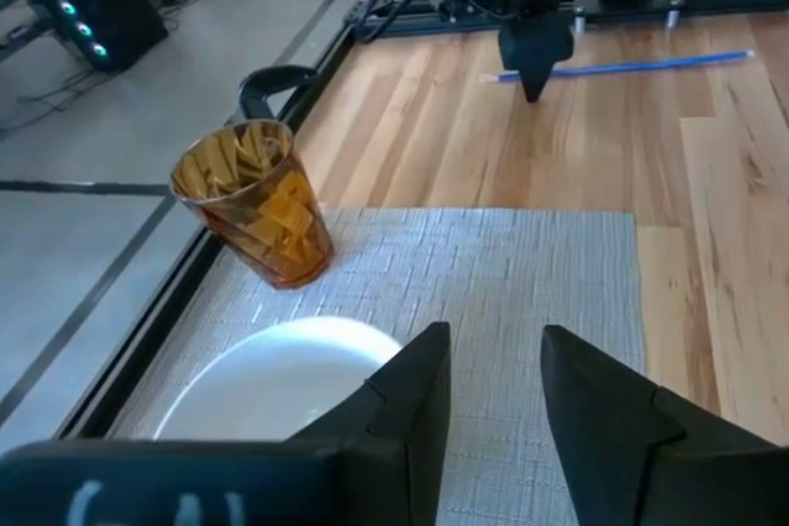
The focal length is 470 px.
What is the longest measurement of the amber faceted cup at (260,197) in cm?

Roughly 13.0 cm

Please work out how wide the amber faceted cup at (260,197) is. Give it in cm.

Roughly 7.9 cm

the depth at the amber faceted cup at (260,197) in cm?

Roughly 31.9 cm

